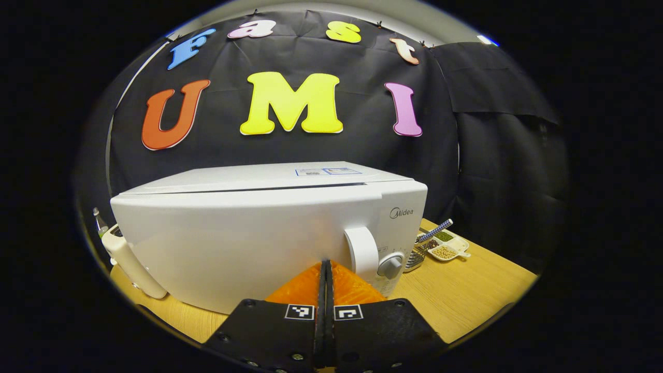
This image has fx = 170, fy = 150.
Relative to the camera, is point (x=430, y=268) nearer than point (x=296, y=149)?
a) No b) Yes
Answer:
b) Yes
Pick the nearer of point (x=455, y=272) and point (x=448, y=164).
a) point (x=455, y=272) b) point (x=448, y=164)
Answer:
a) point (x=455, y=272)
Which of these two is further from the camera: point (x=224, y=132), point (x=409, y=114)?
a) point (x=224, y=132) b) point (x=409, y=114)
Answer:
b) point (x=409, y=114)
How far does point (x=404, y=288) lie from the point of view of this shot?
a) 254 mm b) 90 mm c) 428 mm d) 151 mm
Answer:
a) 254 mm
